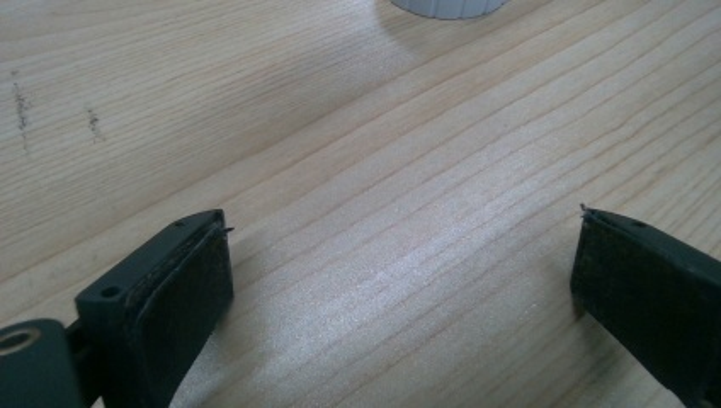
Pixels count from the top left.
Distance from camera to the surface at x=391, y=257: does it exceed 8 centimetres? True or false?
True
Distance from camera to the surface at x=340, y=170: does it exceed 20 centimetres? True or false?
False
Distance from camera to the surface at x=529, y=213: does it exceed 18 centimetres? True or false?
False
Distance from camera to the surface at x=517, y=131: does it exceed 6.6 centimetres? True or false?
True
